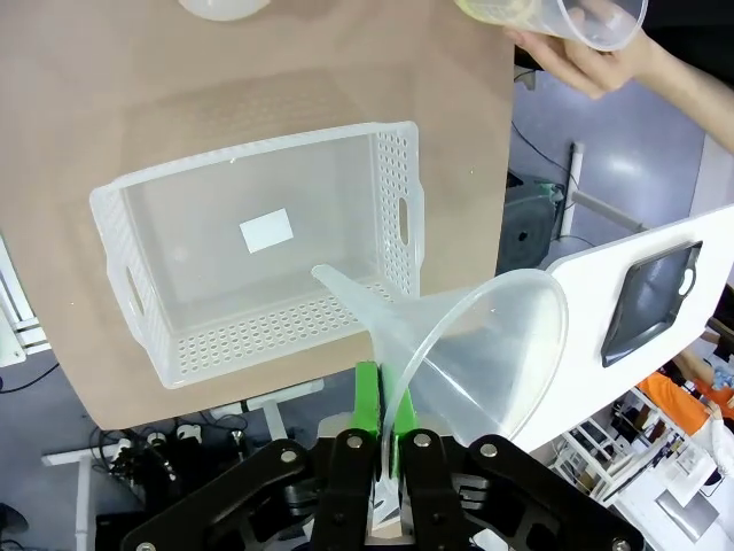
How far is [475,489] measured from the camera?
0.315ft

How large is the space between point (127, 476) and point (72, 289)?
1569 mm

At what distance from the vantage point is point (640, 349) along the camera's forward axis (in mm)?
1013

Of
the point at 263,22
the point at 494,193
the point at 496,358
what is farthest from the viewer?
the point at 494,193

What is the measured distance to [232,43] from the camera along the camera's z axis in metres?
0.32

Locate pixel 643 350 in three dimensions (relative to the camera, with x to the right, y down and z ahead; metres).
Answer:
(0.810, 0.209, 1.030)

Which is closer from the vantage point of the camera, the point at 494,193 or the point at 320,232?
the point at 320,232

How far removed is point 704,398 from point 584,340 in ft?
8.46

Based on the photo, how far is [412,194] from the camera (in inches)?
15.69

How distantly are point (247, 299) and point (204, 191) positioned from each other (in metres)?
0.13

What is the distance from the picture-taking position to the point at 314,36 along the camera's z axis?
349 mm

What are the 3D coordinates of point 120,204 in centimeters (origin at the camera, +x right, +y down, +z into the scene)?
(-23.4, -7.1, 33.9)

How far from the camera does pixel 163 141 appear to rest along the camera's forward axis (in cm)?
34.0

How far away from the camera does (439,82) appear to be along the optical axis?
42.3cm

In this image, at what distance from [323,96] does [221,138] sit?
0.11 m

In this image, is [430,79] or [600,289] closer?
[430,79]

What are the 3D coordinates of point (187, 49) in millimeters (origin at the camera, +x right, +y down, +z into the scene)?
(-163, -206, 309)

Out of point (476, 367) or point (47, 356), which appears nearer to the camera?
point (476, 367)

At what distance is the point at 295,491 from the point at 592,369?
3.342 ft

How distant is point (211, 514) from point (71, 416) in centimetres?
183.9

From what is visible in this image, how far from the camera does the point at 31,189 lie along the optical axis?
29.8 cm

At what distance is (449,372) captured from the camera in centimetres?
19.5

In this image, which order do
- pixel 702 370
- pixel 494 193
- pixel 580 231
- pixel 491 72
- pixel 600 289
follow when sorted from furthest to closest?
pixel 702 370 → pixel 580 231 → pixel 600 289 → pixel 494 193 → pixel 491 72
